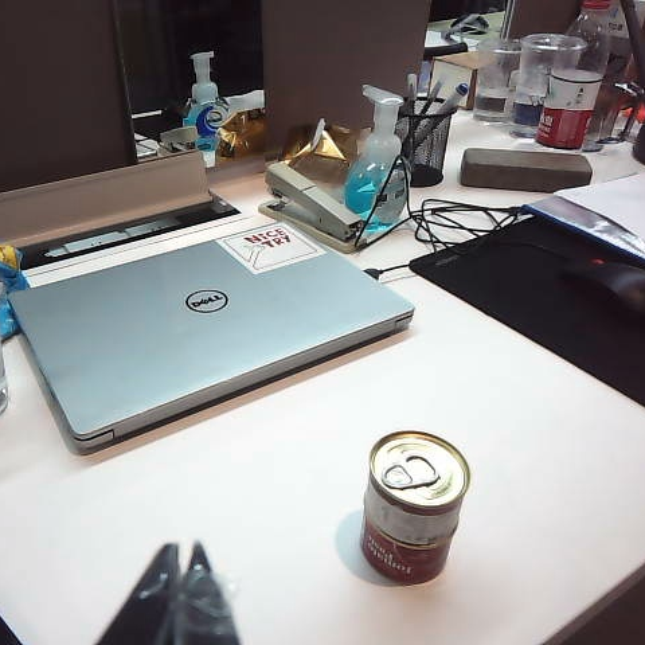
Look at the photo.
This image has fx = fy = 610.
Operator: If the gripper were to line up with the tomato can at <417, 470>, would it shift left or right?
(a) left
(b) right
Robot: b
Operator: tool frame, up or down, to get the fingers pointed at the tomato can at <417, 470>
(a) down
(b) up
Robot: a
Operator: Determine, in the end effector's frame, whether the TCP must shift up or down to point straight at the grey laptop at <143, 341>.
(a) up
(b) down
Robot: b
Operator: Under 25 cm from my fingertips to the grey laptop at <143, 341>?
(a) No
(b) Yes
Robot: a
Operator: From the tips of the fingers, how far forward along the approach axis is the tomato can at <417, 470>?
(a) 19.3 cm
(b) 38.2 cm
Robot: a
